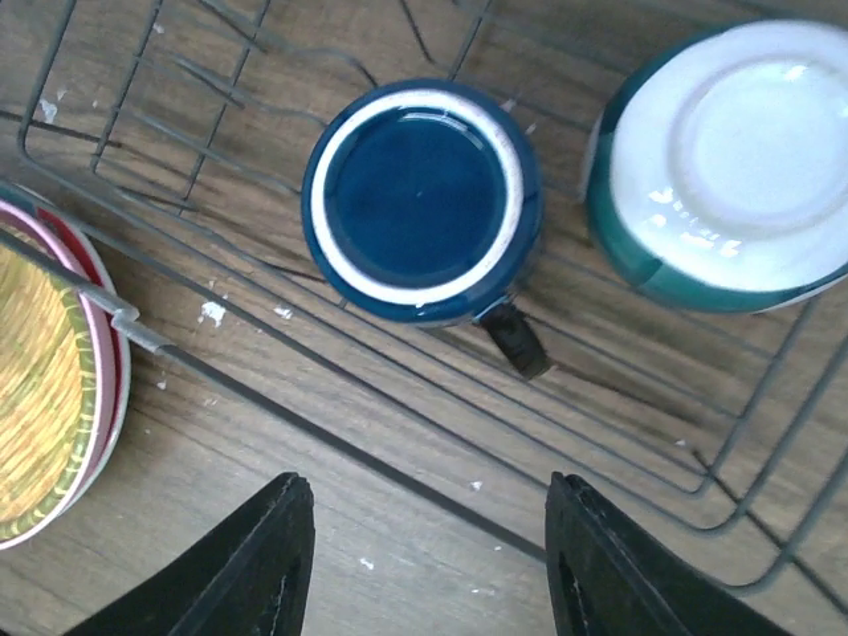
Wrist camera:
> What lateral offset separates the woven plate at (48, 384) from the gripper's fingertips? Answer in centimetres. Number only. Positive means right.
-20.5
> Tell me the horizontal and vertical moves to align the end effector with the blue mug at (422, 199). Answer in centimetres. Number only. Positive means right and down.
(-0.3, -3.5)
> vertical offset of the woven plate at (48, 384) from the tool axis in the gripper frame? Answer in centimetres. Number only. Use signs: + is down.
7.8
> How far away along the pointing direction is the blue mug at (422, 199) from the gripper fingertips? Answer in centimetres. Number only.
9.8
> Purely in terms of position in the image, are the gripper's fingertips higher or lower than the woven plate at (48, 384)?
lower
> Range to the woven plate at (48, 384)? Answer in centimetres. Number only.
27.6
